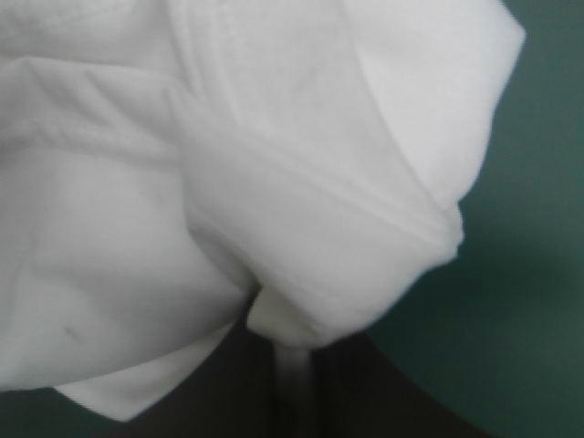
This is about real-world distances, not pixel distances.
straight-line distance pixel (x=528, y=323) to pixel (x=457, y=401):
1.1 inches.
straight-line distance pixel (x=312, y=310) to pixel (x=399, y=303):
1.7 inches.
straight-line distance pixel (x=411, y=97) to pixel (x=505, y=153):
1.3 inches.
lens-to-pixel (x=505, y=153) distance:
4.2 inches.
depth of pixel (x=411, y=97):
3.5 inches.
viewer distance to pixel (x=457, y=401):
4.8 inches.
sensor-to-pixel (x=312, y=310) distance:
3.4 inches.
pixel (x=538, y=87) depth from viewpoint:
4.0 inches.
